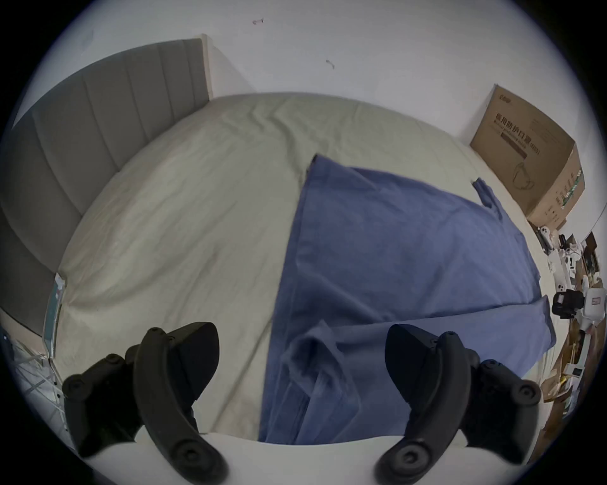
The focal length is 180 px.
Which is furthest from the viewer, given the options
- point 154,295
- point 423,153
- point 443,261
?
point 423,153

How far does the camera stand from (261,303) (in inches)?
6.01

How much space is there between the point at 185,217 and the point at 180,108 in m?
0.63

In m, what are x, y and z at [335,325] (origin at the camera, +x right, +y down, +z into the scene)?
(0.027, 0.071, 0.142)

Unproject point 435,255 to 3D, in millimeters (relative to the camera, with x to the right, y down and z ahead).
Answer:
(173, 16, 196)

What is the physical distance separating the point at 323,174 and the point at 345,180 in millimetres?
34

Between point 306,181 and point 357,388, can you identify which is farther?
point 306,181

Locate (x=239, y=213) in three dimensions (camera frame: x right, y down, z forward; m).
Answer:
(-0.079, -0.036, 0.207)

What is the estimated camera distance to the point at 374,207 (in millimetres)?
229

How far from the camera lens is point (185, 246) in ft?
0.58

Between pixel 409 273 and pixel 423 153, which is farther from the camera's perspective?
pixel 423 153

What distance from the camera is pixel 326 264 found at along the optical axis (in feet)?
0.59

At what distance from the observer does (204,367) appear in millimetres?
66

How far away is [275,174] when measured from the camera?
9.91 inches

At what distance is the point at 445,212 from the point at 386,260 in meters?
0.17

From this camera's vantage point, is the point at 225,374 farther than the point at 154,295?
No

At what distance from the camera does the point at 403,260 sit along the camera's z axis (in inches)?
7.41

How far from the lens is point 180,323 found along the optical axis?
0.13m

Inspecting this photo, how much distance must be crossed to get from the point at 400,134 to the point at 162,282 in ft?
2.10

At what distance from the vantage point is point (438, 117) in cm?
62.4

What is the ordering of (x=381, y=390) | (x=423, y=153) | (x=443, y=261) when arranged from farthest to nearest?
(x=423, y=153)
(x=443, y=261)
(x=381, y=390)

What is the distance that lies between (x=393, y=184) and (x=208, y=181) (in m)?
0.29

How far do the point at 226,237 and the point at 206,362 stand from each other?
0.14 m
